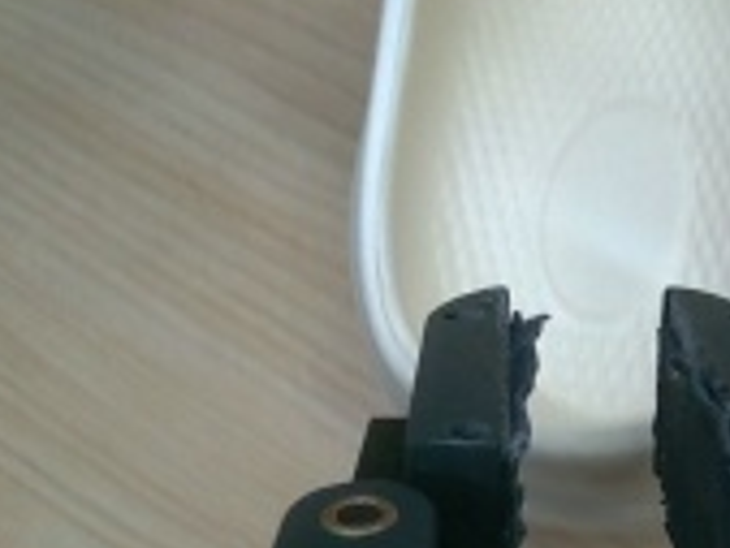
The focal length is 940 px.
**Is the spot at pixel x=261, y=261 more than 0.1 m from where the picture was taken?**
Yes

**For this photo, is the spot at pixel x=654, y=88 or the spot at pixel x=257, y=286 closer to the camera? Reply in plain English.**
When the spot at pixel x=654, y=88 and the spot at pixel x=257, y=286 are compared by distance to the camera, the closer is the spot at pixel x=654, y=88.

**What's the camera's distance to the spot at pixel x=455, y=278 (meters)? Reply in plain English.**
Seen from the camera, the spot at pixel x=455, y=278 lies at a depth of 0.155 m.

